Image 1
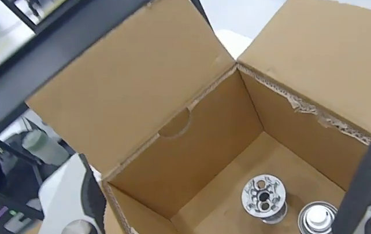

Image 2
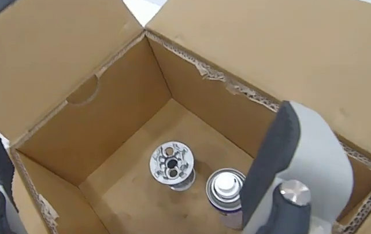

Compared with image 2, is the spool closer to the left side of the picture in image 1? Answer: No.
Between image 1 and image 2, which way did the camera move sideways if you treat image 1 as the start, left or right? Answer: Right.
